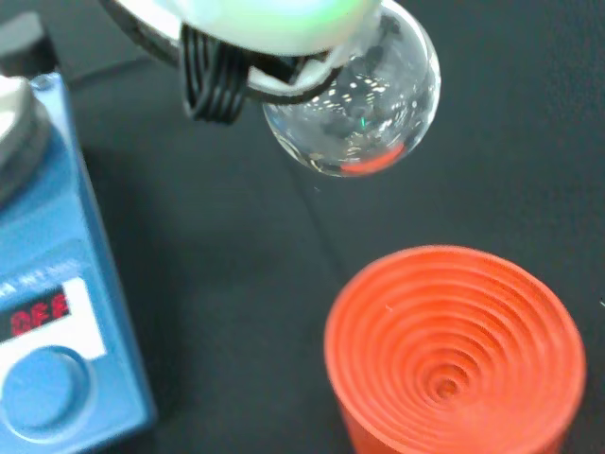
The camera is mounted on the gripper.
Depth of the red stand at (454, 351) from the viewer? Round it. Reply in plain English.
From the viewpoint of this photo, the red stand at (454, 351) is 0.26 meters away.
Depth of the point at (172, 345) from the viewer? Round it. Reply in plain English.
From the viewpoint of this photo, the point at (172, 345) is 0.31 meters away.
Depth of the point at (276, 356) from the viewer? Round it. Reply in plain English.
From the viewpoint of this photo, the point at (276, 356) is 0.29 meters away.
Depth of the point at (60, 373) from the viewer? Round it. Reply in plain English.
From the viewpoint of this photo, the point at (60, 373) is 0.26 meters away.
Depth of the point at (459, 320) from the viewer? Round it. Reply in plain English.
From the viewpoint of this photo, the point at (459, 320) is 0.26 meters away.
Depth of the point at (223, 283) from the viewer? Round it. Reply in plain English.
From the viewpoint of this photo, the point at (223, 283) is 0.33 meters away.
